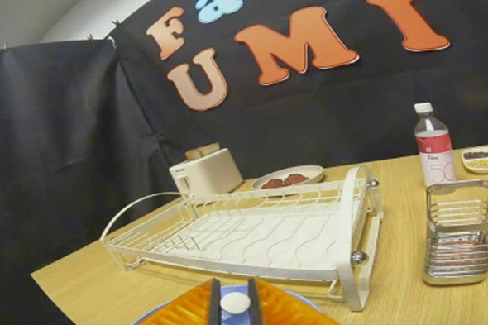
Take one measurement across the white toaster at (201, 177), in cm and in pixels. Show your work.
Actual span ~ 19.2 cm
Opposite edges: (177, 186), (236, 166)
Span in pixels = sqrt((236 - 177)**2 + (186 - 166)**2) = 62 px
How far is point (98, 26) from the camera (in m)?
1.151
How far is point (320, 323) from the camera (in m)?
0.090
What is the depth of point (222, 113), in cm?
90.8
